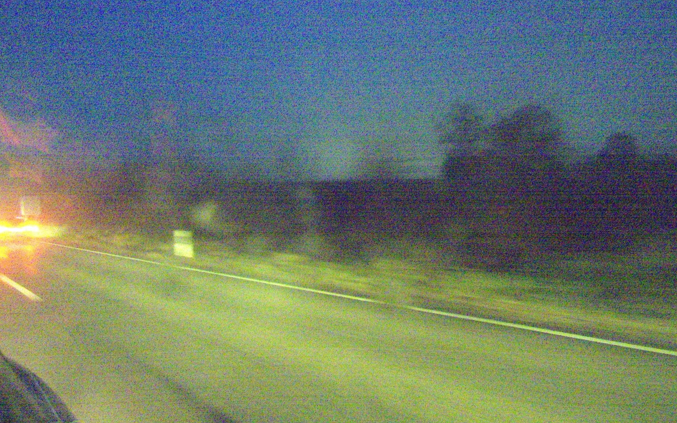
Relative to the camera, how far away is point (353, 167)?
1179cm

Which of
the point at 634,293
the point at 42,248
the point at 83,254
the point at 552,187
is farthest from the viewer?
the point at 42,248

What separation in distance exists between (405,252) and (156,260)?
878cm

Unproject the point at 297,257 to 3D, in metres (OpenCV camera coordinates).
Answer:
(-1.34, 1.46, 11.99)

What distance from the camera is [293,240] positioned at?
13268 millimetres

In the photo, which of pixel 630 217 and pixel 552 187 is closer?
pixel 630 217

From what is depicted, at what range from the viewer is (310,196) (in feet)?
42.1

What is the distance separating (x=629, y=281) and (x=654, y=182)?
80.1 inches

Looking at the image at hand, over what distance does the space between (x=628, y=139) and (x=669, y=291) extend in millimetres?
2822

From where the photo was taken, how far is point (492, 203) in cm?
994

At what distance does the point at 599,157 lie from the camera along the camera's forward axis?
7551 mm

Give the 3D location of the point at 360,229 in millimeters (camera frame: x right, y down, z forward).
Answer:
(685, 552, 11546)

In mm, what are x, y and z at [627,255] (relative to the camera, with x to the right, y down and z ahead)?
(5405, 799, 6942)

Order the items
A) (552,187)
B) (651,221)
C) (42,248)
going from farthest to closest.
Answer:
(42,248)
(552,187)
(651,221)

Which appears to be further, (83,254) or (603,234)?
(83,254)

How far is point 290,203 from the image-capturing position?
14827mm

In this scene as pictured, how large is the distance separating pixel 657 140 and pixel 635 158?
2.33 ft

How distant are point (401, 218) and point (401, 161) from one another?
5.83 ft

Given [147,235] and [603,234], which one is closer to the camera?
[603,234]

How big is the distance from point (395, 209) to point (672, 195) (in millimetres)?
5910

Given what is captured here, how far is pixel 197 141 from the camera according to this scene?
19043mm

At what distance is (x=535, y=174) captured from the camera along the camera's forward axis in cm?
835

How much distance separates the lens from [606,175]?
7500 mm
